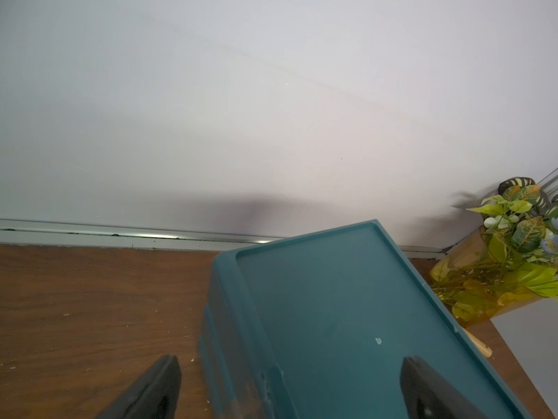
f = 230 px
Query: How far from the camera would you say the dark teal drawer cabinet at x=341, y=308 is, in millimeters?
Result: 177 mm
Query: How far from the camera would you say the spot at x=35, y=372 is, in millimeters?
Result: 268 mm
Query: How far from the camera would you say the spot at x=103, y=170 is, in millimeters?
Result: 339 mm
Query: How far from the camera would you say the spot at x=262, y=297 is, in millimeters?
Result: 164 mm
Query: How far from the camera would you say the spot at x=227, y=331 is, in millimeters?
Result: 167 mm
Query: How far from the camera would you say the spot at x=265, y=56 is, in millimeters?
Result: 270 mm
